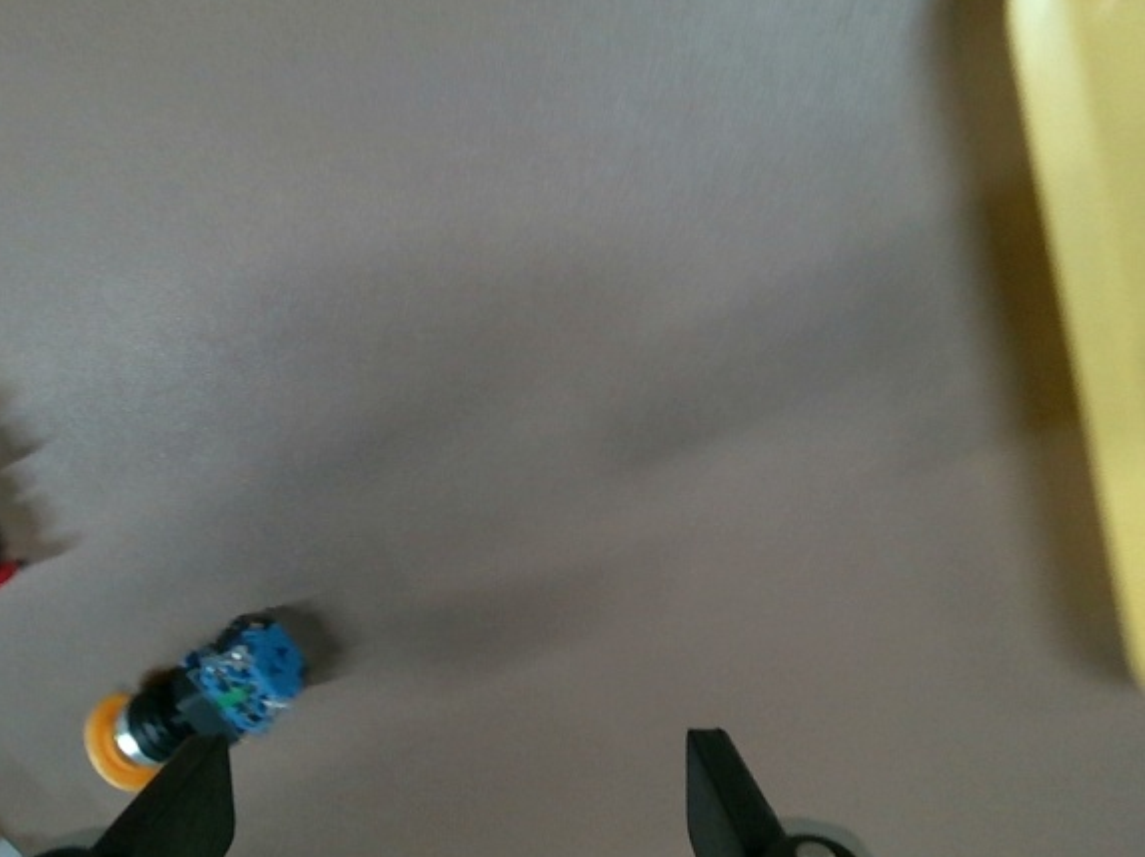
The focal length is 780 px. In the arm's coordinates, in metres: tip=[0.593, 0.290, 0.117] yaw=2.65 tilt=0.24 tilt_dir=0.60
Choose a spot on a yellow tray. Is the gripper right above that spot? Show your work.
Yellow tray: pixel (1076, 32)
Where the gripper would land: (512, 524)
Error right in the picture ~ 0.144 m
Error up in the picture ~ 0.149 m
Picture right, in the arm's axes = (cos(yaw), sin(yaw)) = (cos(2.65), sin(2.65)) = (-0.882, 0.472)
Picture up, in the arm's axes = (-sin(yaw), cos(yaw)) = (-0.472, -0.882)
Move = error right * picture right + error up * picture up = 0.144 * (-0.882, 0.472) + 0.149 * (-0.472, -0.882) = (-0.197, -0.063) m
Goal = tip + move = (0.593, 0.290) + (-0.197, -0.063) = (0.396, 0.227) m
Distance to move = sqrt((-0.197)**2 + (-0.063)**2) = 0.207 m
Lined up (within 0.02 m)? 0.207 >= 0.02, so no
